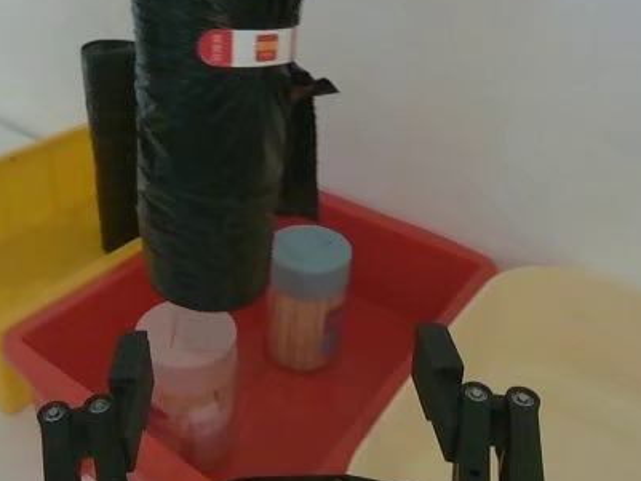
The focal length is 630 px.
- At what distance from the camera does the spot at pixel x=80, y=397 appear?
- Close to 28.0 cm.
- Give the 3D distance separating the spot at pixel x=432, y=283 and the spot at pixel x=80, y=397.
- 24.0 cm or so.
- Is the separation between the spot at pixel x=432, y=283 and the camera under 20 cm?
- no
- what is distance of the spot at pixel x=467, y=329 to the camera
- Roughly 35.9 cm.
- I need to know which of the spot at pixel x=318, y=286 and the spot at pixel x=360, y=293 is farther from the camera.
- The spot at pixel x=360, y=293, by depth.
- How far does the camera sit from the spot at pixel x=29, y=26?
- Close to 58.4 cm.
